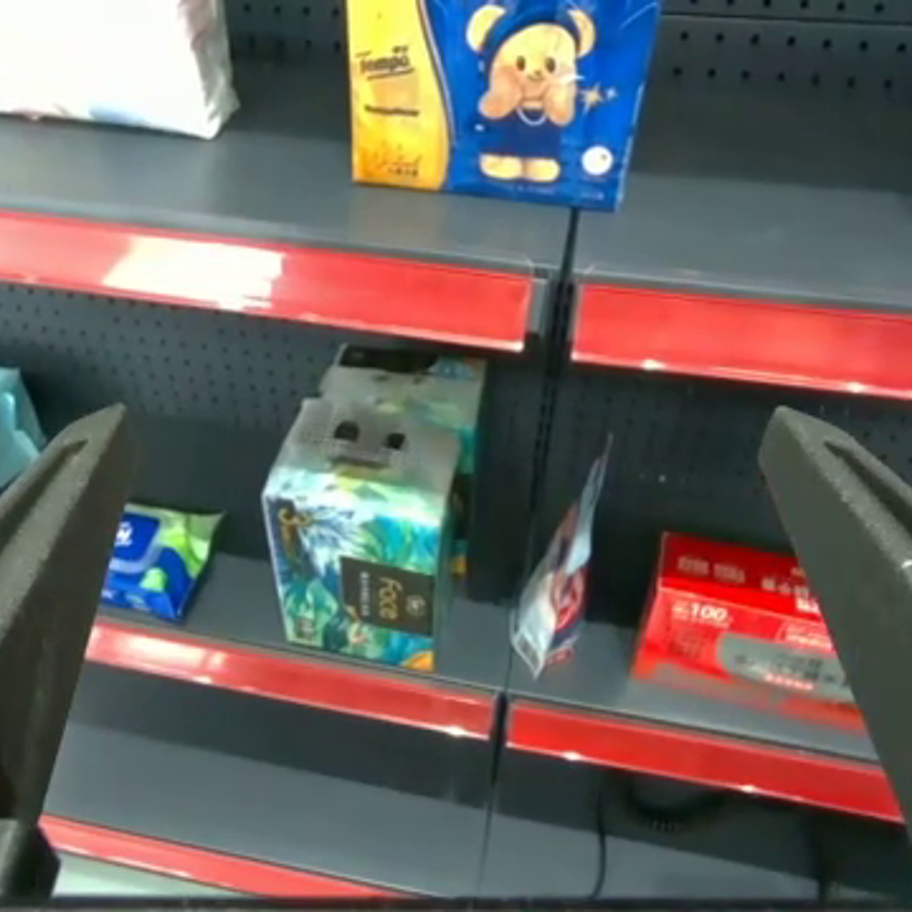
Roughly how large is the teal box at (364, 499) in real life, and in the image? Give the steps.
Actual size ≈ 20.9 cm
Edge pixels: (336, 652), (381, 413)
Size in the image = √((381 − 336)² + (652 − 413)²) = 243 px
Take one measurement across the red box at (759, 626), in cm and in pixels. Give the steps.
Actual size ≈ 10.7 cm
Edge pixels: (747, 684), (775, 555)
Size in the image = √((775 − 747)² + (684 − 555)²) = 132 px
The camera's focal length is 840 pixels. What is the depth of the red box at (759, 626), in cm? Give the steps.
Depth = focal length × actual size ÷ size in the image = 840 × 10.7 ÷ 132 = 68.1 cm
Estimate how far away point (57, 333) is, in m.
0.913
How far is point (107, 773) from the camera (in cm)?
101.4
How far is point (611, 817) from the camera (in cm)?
97.3
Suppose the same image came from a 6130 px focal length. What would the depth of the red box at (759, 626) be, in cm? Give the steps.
Depth = focal length × actual size ÷ size in the image = 6130 × 10.7 ÷ 132 = 496.9 cm
